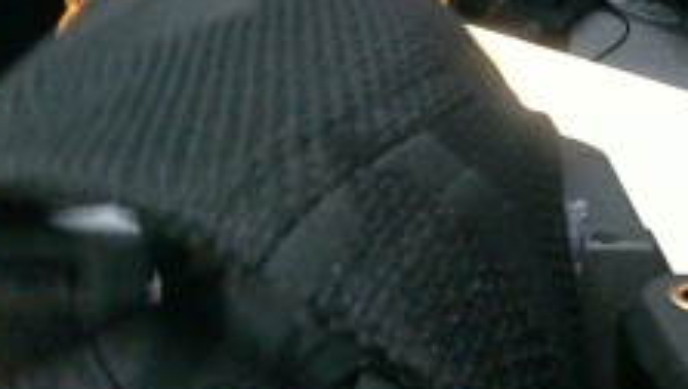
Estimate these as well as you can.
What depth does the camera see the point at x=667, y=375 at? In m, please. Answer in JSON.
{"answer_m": 0.062}
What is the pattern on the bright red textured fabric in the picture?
The textured fabric is not bright red but black or very dark grey, and it has a ribbed, knit-like pattern.
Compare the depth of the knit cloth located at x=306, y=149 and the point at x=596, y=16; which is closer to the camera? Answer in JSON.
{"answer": "knit cloth located at x=306, y=149"}
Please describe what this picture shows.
The picture shows a blurry close-up of dark, textured fabric with smooth strips on it, with dark mechanical-looking parts at the right and a bright white area behind them.
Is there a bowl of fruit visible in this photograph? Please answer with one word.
No
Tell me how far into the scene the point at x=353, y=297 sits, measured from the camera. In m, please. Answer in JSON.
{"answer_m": 0.065}
